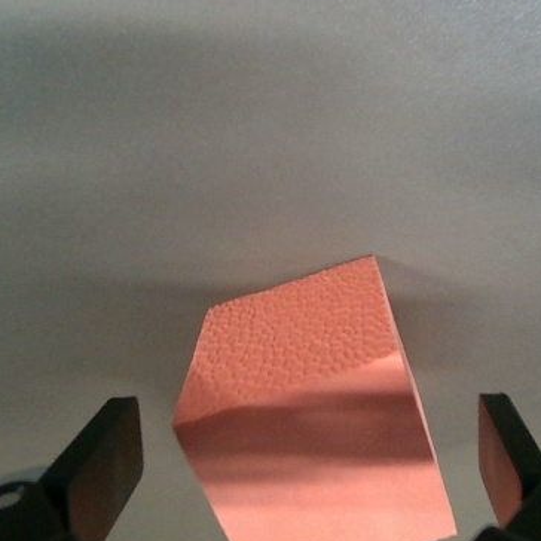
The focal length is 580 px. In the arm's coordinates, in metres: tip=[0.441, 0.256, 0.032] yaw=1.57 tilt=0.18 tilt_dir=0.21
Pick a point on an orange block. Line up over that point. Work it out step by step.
Orange block: pixel (306, 412)
Where the gripper would land: (310, 401)
Offset right in the image ≈ 0.000 m
Offset up in the image ≈ 0.015 m
Image right, in the arm's axes = (cos(yaw), sin(yaw)) = (cos(1.57), sin(1.57)) = (0.001, 1.000)
Image up, in the arm's axes = (-sin(yaw), cos(yaw)) = (-1.000, 0.001)
Move = offset right × image right + offset up × image up = 0.000 × (0.001, 1.000) + 0.015 × (-1.000, 0.001) = (-0.015, 0.000) m
Goal = tip + move = (0.441, 0.256) + (-0.015, 0.000) = (0.426, 0.256) m
Distance to move = √((-0.015)² + 0.000²) = 0.015 m
Lined up before moving (within 0.02 m)? 0.015 < 0.02, so yes
